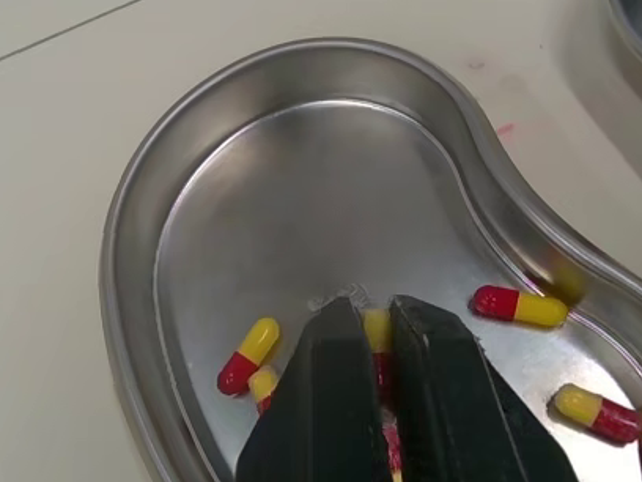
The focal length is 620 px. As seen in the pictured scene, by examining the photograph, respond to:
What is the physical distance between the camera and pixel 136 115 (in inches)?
8.74

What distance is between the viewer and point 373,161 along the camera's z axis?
0.19m

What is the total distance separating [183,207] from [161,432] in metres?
0.07

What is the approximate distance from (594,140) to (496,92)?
0.110 ft

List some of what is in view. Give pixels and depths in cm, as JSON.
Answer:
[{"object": "red-yellow capsules", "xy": [518, 304], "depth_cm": 15.4}]

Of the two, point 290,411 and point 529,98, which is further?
point 529,98

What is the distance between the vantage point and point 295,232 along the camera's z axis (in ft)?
0.61

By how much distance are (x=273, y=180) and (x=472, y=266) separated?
67 mm

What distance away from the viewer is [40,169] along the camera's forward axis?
0.22 meters

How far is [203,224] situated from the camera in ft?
0.63

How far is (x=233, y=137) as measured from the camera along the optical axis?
0.653 feet

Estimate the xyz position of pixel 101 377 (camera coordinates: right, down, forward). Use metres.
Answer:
(-0.062, 0.039, 0.176)

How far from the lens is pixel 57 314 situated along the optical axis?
188 millimetres

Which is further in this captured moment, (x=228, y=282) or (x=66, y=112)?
(x=66, y=112)

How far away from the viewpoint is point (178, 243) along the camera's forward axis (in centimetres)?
18.8

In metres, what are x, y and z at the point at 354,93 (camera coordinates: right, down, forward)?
(0.011, -0.045, 0.194)

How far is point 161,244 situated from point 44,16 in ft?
0.45

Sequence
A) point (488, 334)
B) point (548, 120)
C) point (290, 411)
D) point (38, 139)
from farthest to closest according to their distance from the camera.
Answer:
point (38, 139)
point (548, 120)
point (488, 334)
point (290, 411)
